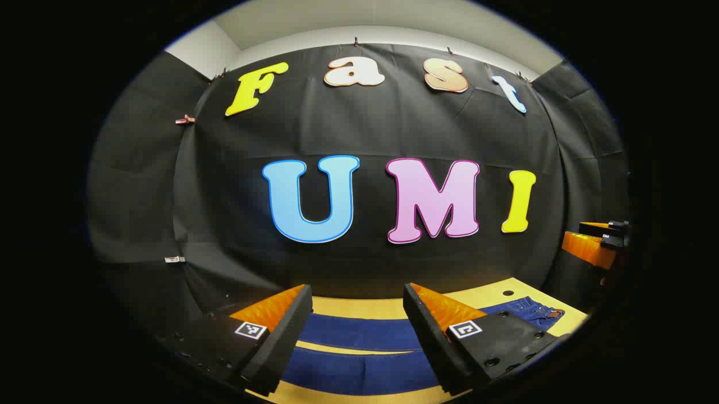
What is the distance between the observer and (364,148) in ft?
1.81

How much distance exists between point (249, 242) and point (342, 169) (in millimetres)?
474

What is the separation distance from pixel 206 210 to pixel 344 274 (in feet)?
2.11

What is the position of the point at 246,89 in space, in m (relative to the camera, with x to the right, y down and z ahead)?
(-0.486, -0.557, 0.537)

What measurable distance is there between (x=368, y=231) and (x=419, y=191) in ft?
0.71

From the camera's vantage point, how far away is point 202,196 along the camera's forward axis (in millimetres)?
556

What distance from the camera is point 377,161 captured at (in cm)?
55.7

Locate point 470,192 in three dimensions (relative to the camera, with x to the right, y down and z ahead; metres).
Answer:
(0.381, -0.037, 0.548)

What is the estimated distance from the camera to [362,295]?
623 millimetres

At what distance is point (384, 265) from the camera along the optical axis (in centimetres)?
59.5

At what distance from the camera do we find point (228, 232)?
594 millimetres

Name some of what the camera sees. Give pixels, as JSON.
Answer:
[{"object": "pale yellow wooden counter", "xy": [484, 295]}, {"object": "dark blue denim jeans", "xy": [360, 374]}]

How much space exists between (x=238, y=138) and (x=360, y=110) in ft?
1.54

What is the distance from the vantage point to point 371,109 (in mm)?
539

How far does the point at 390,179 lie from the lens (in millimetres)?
563
